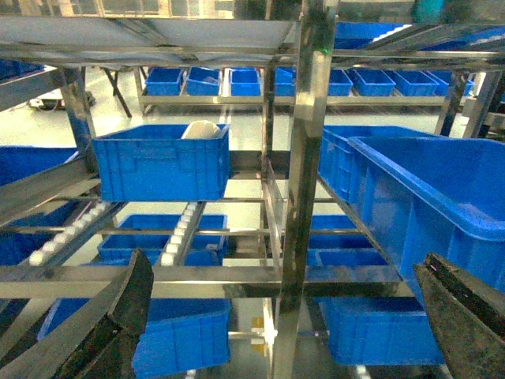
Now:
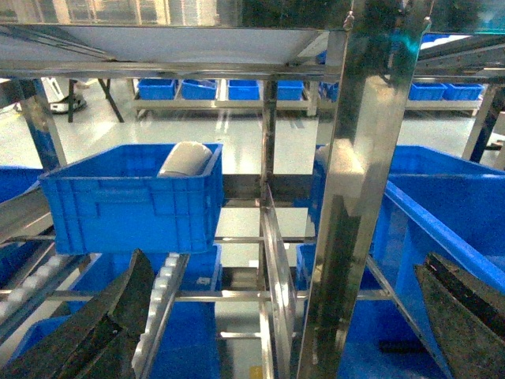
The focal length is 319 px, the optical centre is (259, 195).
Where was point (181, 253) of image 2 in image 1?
[198, 201]
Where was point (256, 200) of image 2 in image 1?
[257, 173]
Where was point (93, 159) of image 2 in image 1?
[124, 133]
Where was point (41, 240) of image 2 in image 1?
[80, 200]
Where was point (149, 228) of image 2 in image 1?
[174, 180]
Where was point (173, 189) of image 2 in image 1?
[194, 149]
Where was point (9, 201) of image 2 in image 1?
[55, 167]
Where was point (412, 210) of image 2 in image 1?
[369, 153]
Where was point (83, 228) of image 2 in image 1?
[123, 180]
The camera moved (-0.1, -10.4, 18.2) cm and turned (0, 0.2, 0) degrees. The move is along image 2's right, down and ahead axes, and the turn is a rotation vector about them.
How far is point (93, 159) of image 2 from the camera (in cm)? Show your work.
Same point in image 1: (124, 133)
Lens distortion: small
Corrected for the turn = (124, 133) rotated by (0, -0.2, 0) degrees = (123, 133)
Parallax in x = 123 − 93 = 30 px
Pixels from centre = 123 − 259 = -136 px
Depth = (focal length × move right − pixels from centre × move ahead) / parallax = (319 × (-0.1) − (-136) × 18.2) / 30 = (-31.9 − (-2475.2)) / 30 = 2443.3 / 30 = 81.4 cm
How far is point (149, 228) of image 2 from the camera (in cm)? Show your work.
Same point in image 1: (174, 180)
Lens distortion: small
Corrected for the turn = (174, 180) rotated by (0, -0.2, 0) degrees = (173, 180)
Parallax in y = 180 − 228 = -48 px
Pixels from centre = 180 − 195 = -15 px
Depth = (focal length × move down − pixels from centre × move ahead) / parallax = (319 × (-10.4) − (-15) × 18.2) / (-48) = (-3317.6 − (-273)) / (-48) = -3044.6 / (-48) = 63.4 cm
